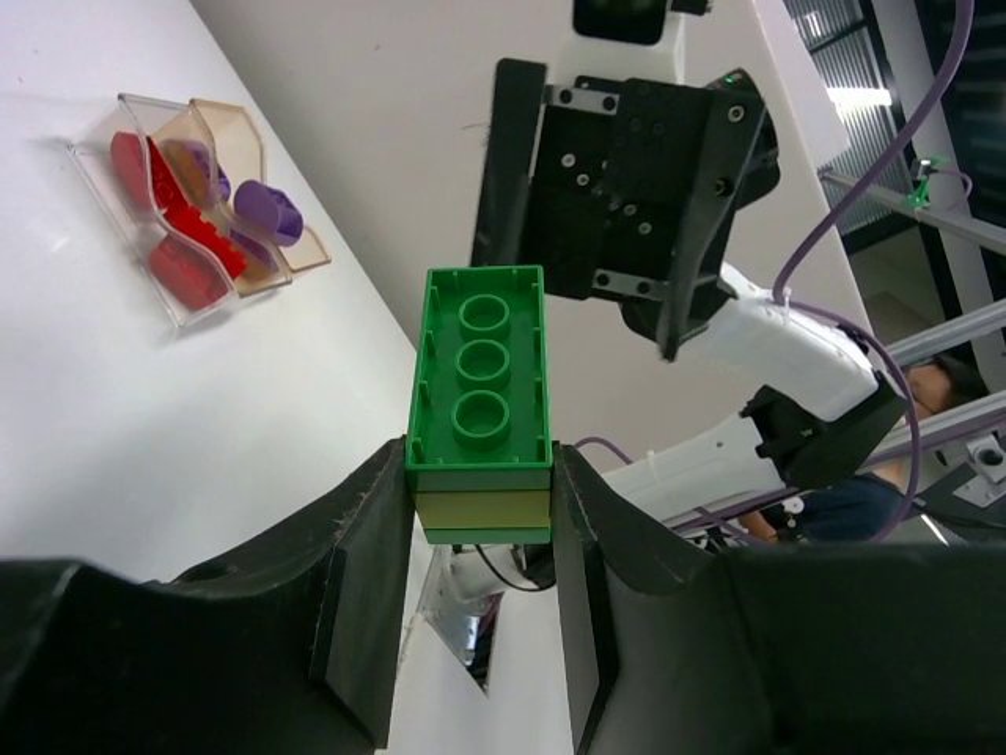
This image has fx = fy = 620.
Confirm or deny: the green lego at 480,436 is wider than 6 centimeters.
No
